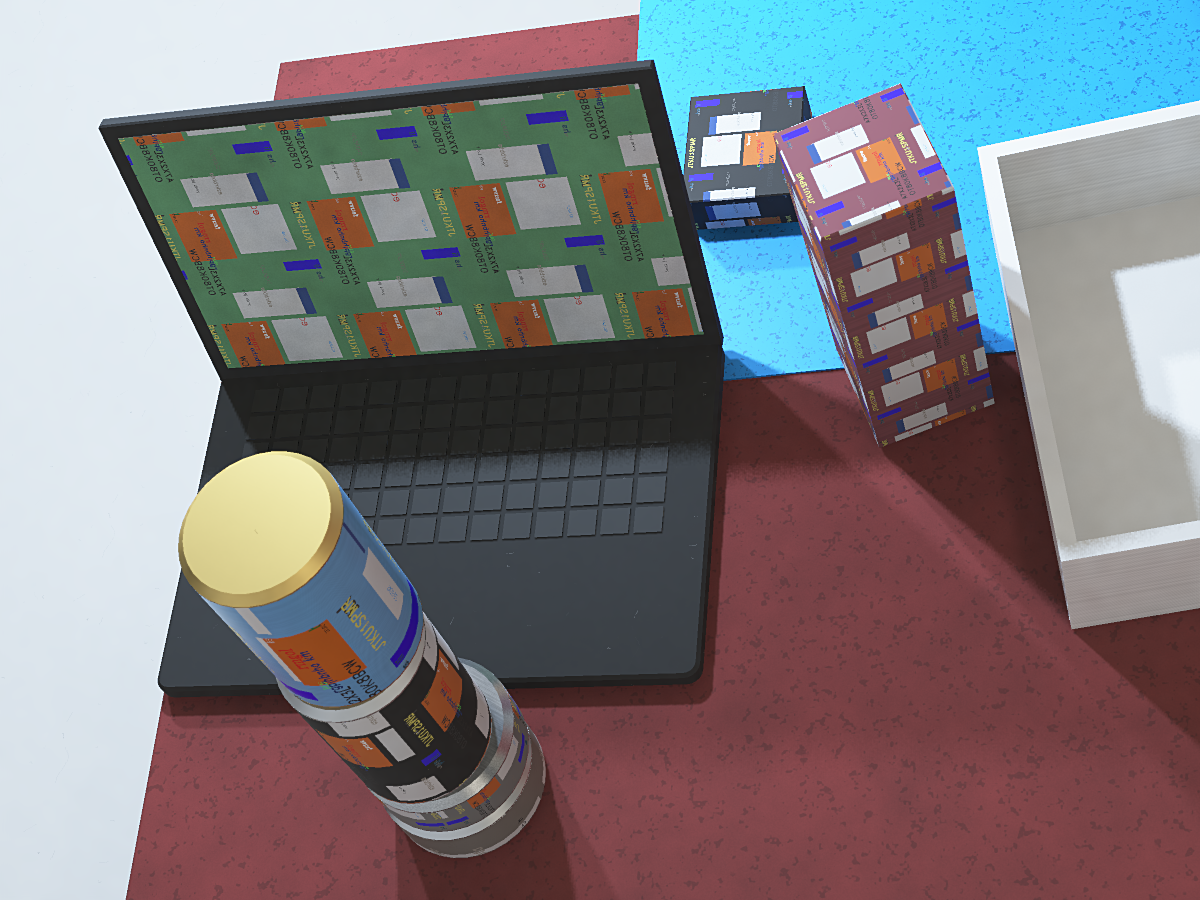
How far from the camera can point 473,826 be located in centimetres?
104.7

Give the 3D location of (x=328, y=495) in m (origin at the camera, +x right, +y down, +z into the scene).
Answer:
(-0.113, 0.019, 0.856)

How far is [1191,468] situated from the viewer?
3.536 feet

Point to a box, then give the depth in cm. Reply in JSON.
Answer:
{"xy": [740, 157], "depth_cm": 123.0}

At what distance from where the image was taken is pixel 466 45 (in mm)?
1379

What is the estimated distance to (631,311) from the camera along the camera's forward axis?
1.176 metres

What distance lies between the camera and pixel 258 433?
4.059 ft

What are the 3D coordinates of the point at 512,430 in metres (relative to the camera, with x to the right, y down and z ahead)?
(-0.051, -0.011, 1.191)

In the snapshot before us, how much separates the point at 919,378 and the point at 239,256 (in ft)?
1.303

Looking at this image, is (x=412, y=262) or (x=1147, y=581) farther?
(x=412, y=262)

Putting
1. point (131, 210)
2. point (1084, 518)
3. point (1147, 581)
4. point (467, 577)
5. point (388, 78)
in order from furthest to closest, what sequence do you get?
point (131, 210) → point (388, 78) → point (467, 577) → point (1084, 518) → point (1147, 581)

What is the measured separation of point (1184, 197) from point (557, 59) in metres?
0.420

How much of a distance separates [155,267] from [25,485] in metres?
0.299

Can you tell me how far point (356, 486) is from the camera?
3.932 ft

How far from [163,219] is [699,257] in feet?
1.011

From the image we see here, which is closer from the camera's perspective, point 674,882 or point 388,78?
point 674,882

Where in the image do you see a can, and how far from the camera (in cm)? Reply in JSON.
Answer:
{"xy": [301, 578], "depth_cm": 84.1}

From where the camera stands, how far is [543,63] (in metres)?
1.352

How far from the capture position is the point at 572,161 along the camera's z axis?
1.105m
